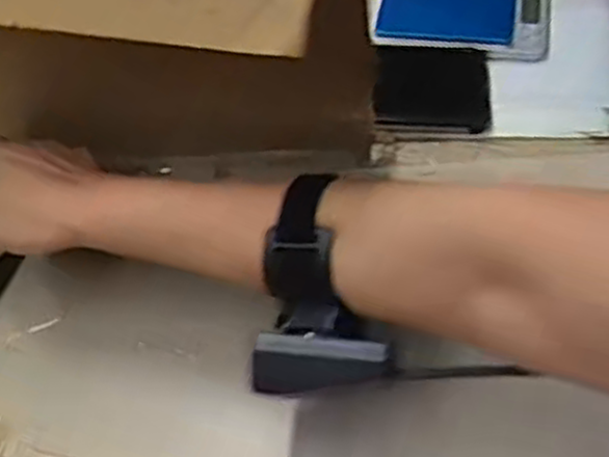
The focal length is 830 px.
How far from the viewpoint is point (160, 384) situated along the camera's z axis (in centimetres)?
49.0

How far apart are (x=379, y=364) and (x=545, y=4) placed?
373 mm

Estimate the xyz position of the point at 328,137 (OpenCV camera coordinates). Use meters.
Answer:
(0.016, -0.062, 0.559)

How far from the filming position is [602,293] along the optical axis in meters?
0.34

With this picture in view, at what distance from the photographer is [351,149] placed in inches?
22.22

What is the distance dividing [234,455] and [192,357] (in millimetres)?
68

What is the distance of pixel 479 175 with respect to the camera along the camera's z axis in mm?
560

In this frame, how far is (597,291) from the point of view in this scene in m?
0.35

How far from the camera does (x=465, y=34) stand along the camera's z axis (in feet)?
2.00

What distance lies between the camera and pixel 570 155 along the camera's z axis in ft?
1.81

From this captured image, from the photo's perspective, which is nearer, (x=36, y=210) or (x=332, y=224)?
(x=332, y=224)

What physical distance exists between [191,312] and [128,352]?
0.05 metres

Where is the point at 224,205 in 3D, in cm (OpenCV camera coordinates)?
(-4.1, -1.2, 42.3)

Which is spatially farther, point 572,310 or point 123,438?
point 123,438

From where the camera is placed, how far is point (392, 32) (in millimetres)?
613

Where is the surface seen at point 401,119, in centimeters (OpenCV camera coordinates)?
(6.7, -7.5, 57.1)

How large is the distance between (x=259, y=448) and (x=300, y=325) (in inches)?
3.18

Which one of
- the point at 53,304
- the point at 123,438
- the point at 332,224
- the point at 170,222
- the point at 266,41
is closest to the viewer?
the point at 266,41

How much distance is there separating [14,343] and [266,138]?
0.694 ft

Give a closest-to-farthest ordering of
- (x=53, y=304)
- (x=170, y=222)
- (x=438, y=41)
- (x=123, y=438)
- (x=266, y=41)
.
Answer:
1. (x=266, y=41)
2. (x=170, y=222)
3. (x=123, y=438)
4. (x=53, y=304)
5. (x=438, y=41)

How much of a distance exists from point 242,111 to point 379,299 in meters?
0.21

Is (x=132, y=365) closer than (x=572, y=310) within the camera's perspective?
No

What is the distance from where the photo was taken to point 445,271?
367 mm
